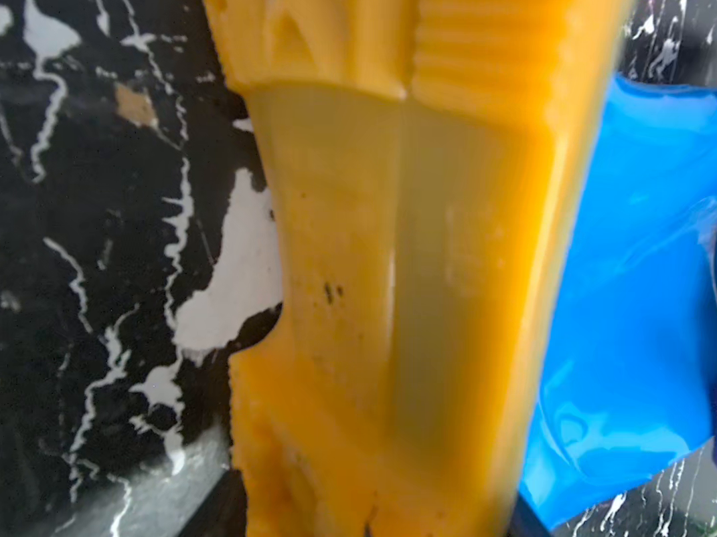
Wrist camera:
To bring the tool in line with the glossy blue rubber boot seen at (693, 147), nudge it right.
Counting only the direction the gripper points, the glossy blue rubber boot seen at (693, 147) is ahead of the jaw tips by 8.6 centimeters.
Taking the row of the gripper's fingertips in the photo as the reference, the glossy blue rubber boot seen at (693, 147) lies above it.
